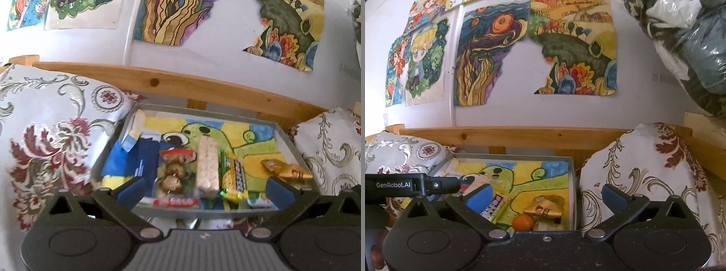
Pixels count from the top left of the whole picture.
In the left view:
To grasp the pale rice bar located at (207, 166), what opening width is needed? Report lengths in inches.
1.4
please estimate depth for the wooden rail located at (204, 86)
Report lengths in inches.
17.1
